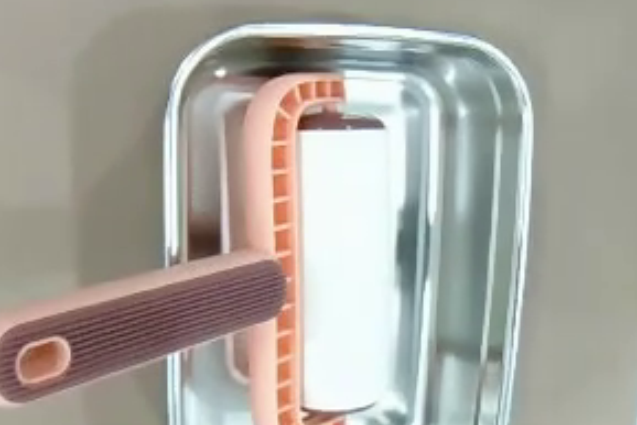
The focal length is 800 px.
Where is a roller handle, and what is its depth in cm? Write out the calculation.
Location: (126, 329)
Edges: (109, 283), (136, 365)
Span in pixels = √((136 − 109)² + (365 − 283)²) = 86 px
Actual span ≈ 2.4 cm
Distance = focal length × actual span / span in pixels = 800 × 2.4 / 86 = 22.3 cm
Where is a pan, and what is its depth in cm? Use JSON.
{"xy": [499, 230], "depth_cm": 28.1}
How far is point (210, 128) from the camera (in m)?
0.274
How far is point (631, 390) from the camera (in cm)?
37.0
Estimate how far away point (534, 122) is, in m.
0.321
